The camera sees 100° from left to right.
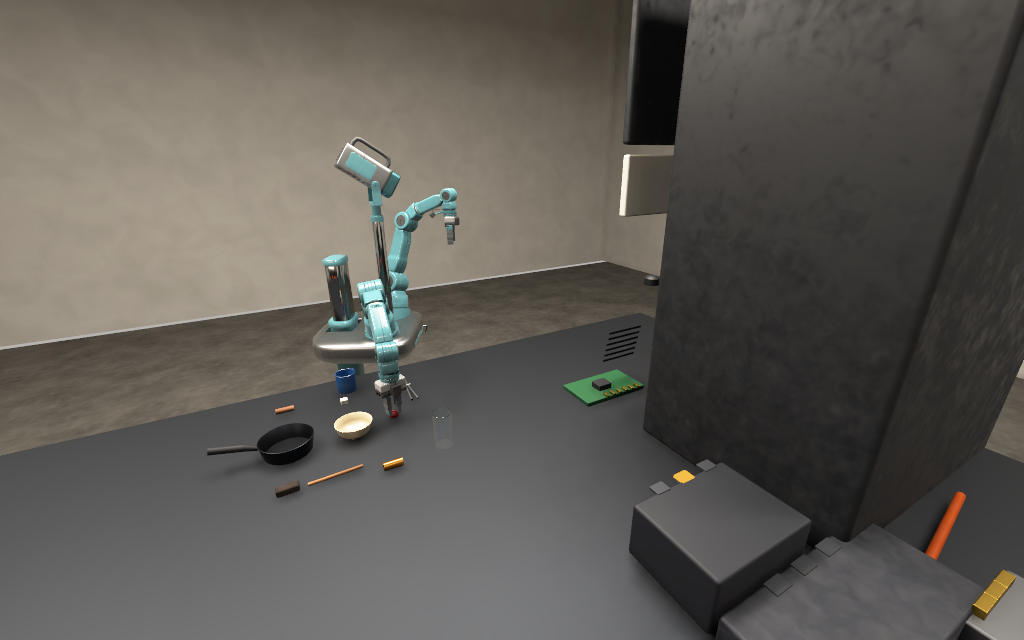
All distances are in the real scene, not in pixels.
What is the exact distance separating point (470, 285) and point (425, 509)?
5303mm

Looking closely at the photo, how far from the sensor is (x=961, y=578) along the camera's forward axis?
2.784 feet

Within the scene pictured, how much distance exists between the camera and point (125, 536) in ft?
3.450

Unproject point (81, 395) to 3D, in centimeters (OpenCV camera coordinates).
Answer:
(-341.0, 59.8, 339.8)

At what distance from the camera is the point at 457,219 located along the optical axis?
7.081 ft

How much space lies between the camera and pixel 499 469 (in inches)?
49.88

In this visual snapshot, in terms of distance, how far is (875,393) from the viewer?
82.8 centimetres

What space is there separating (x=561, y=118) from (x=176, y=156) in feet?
16.239

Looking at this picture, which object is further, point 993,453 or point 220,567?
point 993,453

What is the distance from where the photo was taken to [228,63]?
452.3cm

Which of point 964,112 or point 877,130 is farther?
point 877,130

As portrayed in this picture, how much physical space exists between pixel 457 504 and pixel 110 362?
4549 millimetres

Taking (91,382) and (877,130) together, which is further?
(91,382)

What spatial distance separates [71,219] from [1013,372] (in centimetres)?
669.9

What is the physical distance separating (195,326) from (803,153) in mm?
5750

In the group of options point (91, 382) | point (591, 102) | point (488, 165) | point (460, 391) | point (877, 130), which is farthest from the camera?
point (591, 102)

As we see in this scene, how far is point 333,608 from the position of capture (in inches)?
34.49

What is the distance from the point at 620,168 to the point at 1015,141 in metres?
6.756

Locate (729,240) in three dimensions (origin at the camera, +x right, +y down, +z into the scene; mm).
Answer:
(527, -193, 1040)

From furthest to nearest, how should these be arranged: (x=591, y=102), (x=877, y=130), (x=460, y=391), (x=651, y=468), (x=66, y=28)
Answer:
(x=591, y=102) → (x=66, y=28) → (x=460, y=391) → (x=651, y=468) → (x=877, y=130)

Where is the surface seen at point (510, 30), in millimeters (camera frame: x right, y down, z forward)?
(-20, -3920, 5810)

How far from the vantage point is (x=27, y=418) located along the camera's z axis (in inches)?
121.85

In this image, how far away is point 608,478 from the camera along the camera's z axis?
122.6cm
